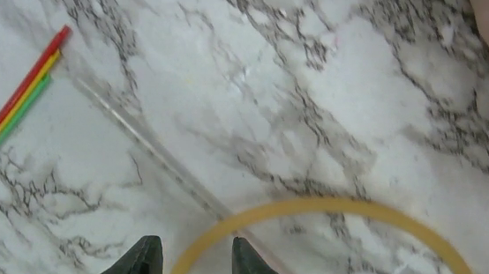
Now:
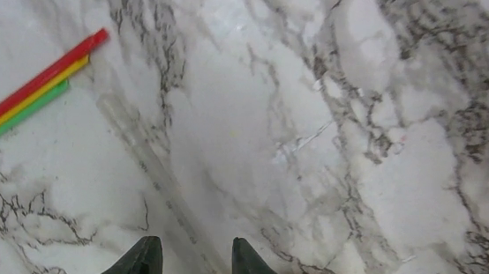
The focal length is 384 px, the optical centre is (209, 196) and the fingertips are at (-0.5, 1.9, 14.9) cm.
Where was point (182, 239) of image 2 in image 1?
[172, 183]
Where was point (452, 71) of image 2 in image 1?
out of view
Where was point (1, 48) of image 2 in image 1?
out of view
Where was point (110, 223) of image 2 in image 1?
[110, 185]
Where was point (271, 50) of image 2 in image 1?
[198, 1]
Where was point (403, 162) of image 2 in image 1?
[343, 61]
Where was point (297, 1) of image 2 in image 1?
out of view
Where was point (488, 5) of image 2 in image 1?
out of view
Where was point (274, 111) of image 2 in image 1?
[217, 50]
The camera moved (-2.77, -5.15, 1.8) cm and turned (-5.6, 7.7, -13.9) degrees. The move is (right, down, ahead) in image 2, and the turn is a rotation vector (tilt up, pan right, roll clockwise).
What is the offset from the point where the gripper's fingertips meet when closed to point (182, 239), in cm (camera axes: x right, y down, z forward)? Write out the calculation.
Same point in image 1: (172, 183)
Lens distortion: small
Without the rotation = (172, 183) rotated by (5.6, -7.7, 13.9) degrees = (128, 130)
Shift in y = 130 - 239 = -109 px
Pixels from centre = 130 - 196 = -66 px
Depth = (focal length · move down - pixels from centre · move ahead) / shift = (384 · (-5.15) - (-66) · 1.8) / (-109) = (-1977.6 - (-118.8)) / (-109) = -1858.8 / (-109) = 17.1 cm
Right of the camera = (x - centre x) · depth / focal length = (182 - 209) · 17.1 / 384 = -1.2 cm
Down from the camera = (y - centre y) · depth / focal length = (239 - 196) · 17.1 / 384 = 1.9 cm
Offset = (right, down, depth) - fingertips = (-1.2, 1.9, 17.1) - (-0.5, 1.9, 14.9) = (-0.7, 0.0, 2.2) cm
If I closed now, would that point be between the fingertips? maybe
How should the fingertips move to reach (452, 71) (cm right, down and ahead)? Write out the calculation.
Same point in image 1: out of view, so can't triangulate
Estimated depth ≈ 14.9 cm
Right of the camera = (x - centre x) · depth / focal length = (452 - 209) · 14.9 / 384 = 9.4 cm
Down from the camera = (y - centre y) · depth / focal length = (71 - 196) · 14.9 / 384 = -4.9 cm
Offset = (right, down, depth) - fingertips = (9.4, -4.9, 14.9) - (-0.5, 1.9, 14.9) = (9.9, -6.8, 0.0) cm
If I closed now, would that point be between the fingertips? no
